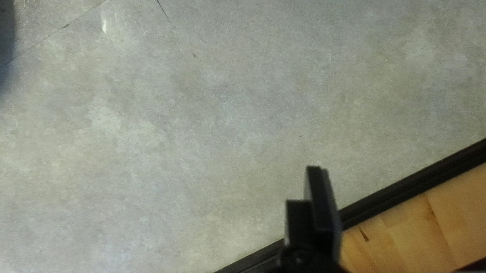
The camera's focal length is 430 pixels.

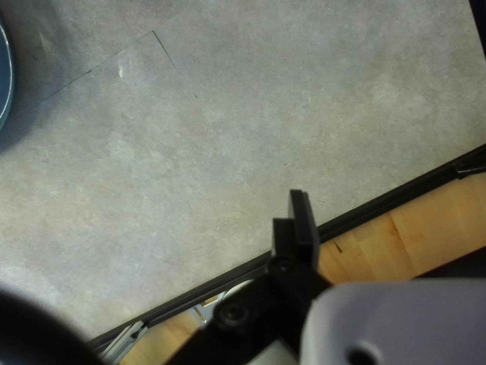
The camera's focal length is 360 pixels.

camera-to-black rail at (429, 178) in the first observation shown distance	443 mm.
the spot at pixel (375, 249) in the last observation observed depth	493 mm.
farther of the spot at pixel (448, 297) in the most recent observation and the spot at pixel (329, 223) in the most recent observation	The spot at pixel (329, 223) in the most recent observation.
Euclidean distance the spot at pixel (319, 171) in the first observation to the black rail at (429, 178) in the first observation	351 mm.
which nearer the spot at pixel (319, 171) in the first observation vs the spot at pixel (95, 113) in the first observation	The spot at pixel (319, 171) in the first observation.
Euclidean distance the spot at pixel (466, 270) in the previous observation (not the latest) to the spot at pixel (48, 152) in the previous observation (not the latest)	487 mm.
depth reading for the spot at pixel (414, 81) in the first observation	415 mm.
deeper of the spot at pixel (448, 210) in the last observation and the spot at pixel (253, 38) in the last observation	The spot at pixel (448, 210) in the last observation.
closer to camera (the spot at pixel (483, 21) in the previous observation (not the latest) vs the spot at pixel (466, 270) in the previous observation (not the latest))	The spot at pixel (483, 21) in the previous observation (not the latest).
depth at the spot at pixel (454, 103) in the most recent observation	410 mm.
